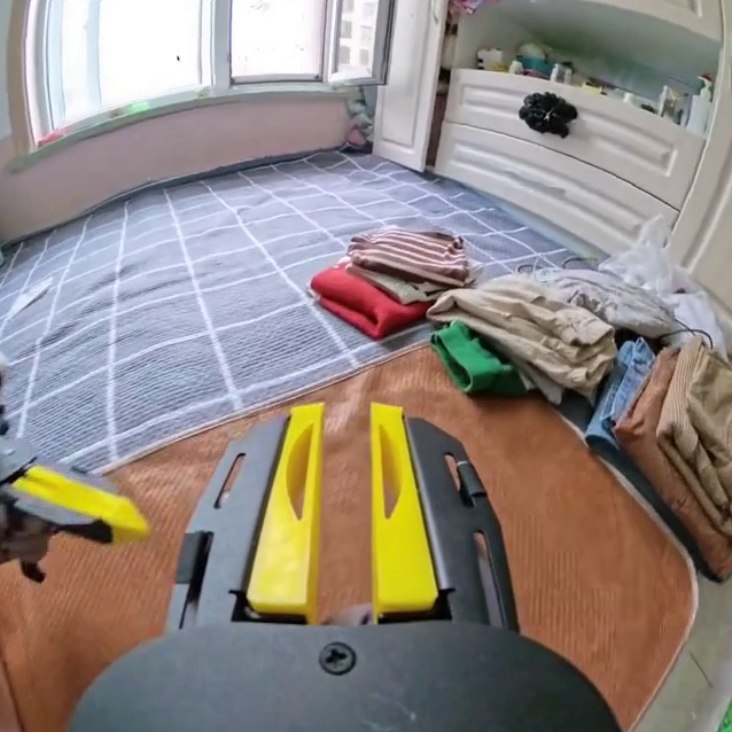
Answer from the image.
Distance from camera: which is greater, the point at x=431, y=635 or the point at x=168, y=180? the point at x=168, y=180
For the point at x=466, y=302 and the point at x=202, y=437, whose distance to the camera is larger? the point at x=466, y=302
farther from camera: the point at x=380, y=156 than the point at x=527, y=170? yes
Please tell me the depth of the point at x=539, y=632 as seen from the camera. Roughly is fine. Write numbers in words. ten inches
The point at x=168, y=180 to the point at x=466, y=302, how far? Roughly is fine. Write numbers in words. sixty-six inches
Estimate, in the real 3D scene, the distance from the point at x=380, y=156 to the point at x=431, y=635. Roughly is fine. Write numbers in words. seventy-nine inches
